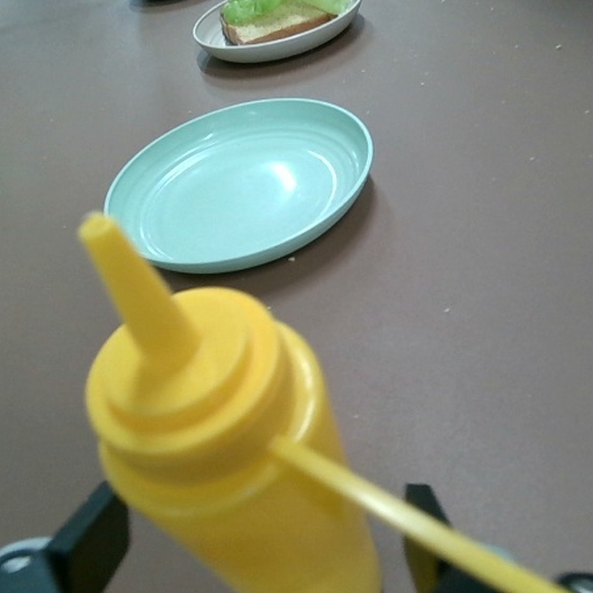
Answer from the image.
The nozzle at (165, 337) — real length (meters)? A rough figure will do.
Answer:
0.03 meters
